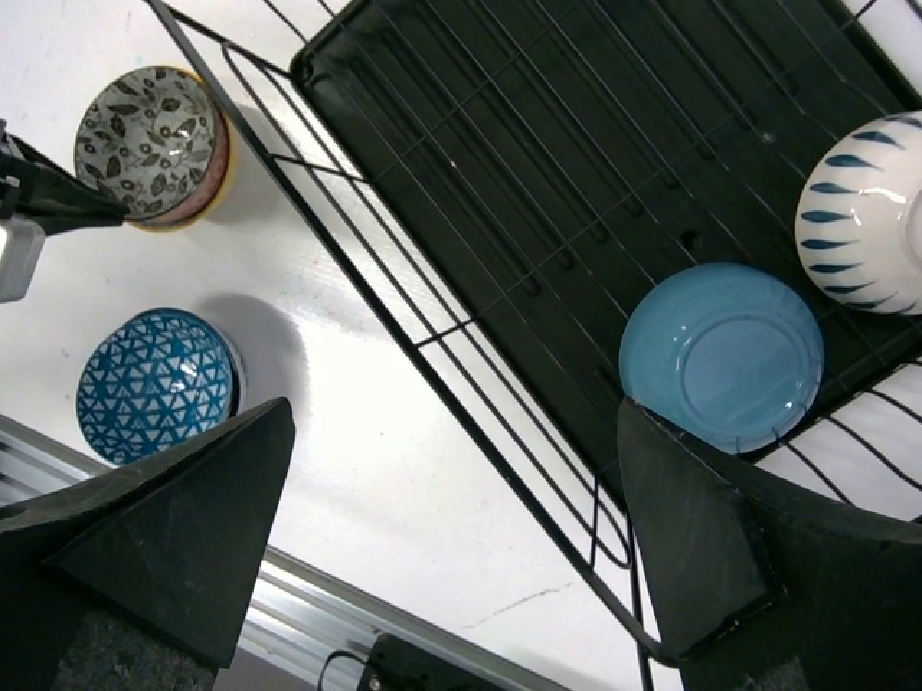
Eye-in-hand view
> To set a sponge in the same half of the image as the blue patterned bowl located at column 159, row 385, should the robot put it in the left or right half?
left
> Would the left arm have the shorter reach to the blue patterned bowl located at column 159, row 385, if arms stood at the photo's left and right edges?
yes
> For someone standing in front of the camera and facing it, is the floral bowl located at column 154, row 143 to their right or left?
right
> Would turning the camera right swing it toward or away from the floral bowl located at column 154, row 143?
away from
